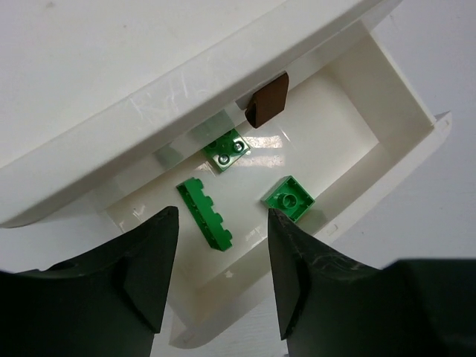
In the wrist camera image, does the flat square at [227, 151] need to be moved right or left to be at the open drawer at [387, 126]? right
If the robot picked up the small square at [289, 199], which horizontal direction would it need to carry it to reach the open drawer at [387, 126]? right
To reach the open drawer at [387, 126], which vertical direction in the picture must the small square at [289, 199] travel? up
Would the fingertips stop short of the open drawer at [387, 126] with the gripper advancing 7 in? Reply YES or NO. NO
